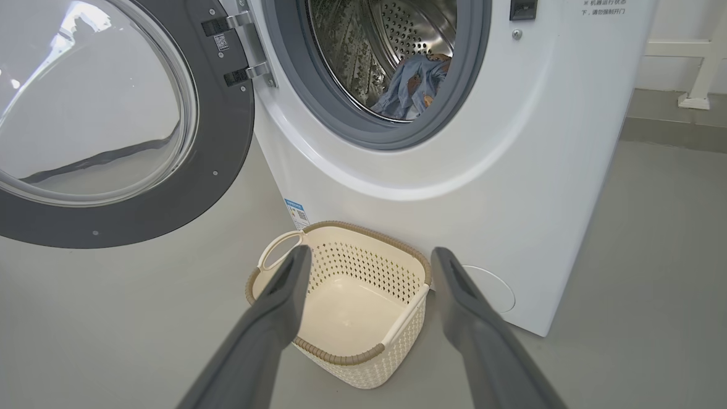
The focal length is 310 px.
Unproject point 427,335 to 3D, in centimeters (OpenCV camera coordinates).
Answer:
(10.6, 22.0, 50.3)

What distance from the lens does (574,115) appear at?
0.263 m

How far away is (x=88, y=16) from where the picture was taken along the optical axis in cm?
33.5

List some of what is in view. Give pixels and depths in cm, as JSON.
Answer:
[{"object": "cream basket", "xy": [367, 364], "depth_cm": 36.3}, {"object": "washing machine", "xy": [522, 168], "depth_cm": 32.0}]

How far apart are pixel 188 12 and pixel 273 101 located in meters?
0.176

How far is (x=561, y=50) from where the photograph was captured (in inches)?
9.56

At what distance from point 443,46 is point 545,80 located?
432 mm

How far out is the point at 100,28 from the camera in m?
0.345

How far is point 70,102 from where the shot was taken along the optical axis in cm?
35.6

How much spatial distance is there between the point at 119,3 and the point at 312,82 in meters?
0.260

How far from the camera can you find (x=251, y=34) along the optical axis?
0.456m

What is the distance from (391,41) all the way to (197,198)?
0.510 metres

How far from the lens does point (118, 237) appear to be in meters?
0.459

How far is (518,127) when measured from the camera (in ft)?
0.993

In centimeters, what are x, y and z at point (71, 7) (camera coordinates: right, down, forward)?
(-33.7, -22.7, 32.3)

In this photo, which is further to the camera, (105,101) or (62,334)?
(62,334)

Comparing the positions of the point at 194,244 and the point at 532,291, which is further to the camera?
the point at 194,244

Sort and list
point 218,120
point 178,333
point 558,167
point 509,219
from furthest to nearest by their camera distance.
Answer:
point 178,333, point 218,120, point 509,219, point 558,167
